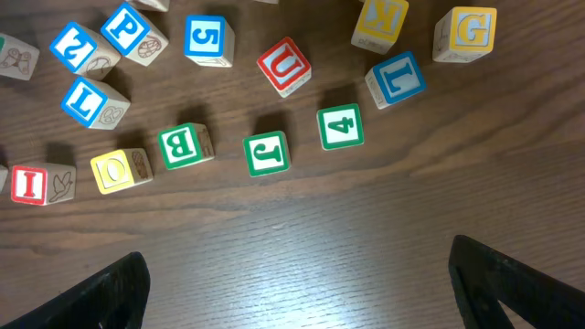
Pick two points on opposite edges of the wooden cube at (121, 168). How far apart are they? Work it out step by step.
Physical size ≈ 3.0 cm
Edges: (116, 151), (128, 187)
Size in the image = √((128 - 116)² + (187 - 151)²) = 38 px
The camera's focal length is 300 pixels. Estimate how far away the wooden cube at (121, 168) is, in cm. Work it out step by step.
Distance from the camera = focal length × physical size / size in the image = 300 × 3.0 / 38 = 23.7 cm
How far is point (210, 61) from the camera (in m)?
0.23
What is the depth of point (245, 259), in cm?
25.9
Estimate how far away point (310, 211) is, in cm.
25.2
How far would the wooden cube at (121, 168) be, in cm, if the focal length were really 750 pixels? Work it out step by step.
Distance from the camera = focal length × physical size / size in the image = 750 × 3.0 / 38 = 59.2 cm
